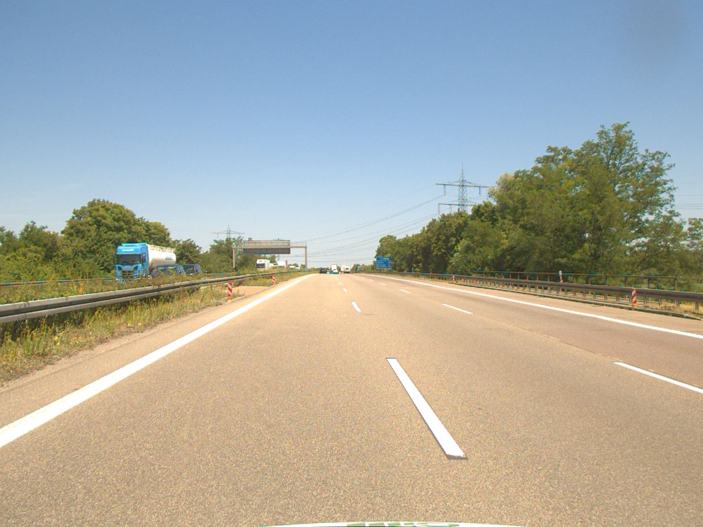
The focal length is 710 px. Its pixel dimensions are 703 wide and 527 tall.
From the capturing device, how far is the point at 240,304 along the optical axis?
2612 cm

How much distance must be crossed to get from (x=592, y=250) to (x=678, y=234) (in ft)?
25.0

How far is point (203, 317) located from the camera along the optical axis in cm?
2018

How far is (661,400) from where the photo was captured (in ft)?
27.1

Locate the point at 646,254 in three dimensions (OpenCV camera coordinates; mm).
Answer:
(24515, -660, 58373)

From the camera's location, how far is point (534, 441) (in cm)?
619

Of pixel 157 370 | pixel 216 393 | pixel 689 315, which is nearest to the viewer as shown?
pixel 216 393

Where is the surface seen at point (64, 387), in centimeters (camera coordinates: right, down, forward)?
(-354, 146, 885)

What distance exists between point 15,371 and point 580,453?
7.78 metres

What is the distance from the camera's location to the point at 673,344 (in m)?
14.2

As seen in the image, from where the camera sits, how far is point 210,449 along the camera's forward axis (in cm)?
586

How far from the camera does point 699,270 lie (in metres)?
57.2

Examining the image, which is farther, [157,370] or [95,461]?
[157,370]

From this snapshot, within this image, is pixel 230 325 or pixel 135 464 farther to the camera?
pixel 230 325

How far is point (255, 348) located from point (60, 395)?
4.87 m

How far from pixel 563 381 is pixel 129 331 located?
10013 millimetres

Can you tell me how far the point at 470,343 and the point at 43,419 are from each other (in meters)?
8.85

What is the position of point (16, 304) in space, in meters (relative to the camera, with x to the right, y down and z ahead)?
(-5.72, 0.67, 12.25)

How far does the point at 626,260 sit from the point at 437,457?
2250 inches

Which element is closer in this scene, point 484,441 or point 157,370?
point 484,441

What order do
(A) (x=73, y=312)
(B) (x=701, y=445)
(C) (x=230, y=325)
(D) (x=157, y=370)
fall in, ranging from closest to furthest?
1. (B) (x=701, y=445)
2. (D) (x=157, y=370)
3. (A) (x=73, y=312)
4. (C) (x=230, y=325)

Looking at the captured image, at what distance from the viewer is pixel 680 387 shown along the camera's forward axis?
907 cm

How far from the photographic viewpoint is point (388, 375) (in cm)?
968
